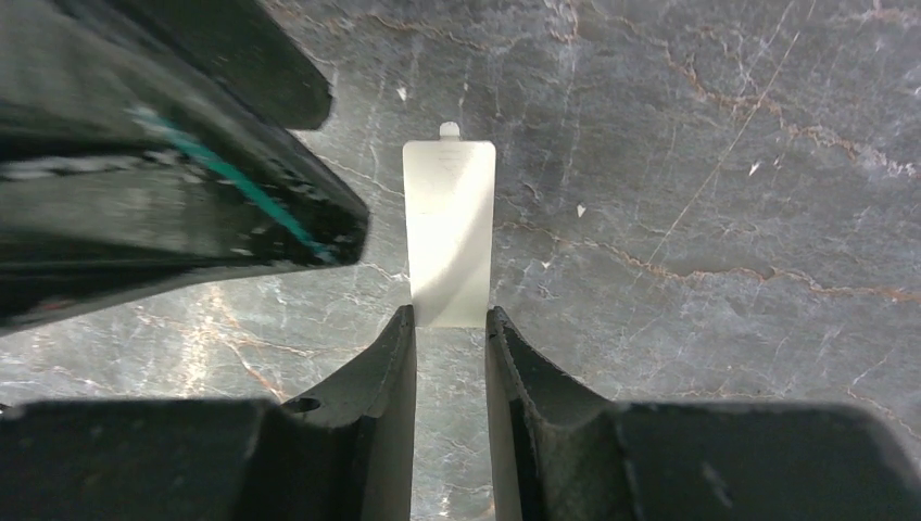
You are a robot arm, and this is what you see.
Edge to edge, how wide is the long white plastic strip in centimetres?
2.4
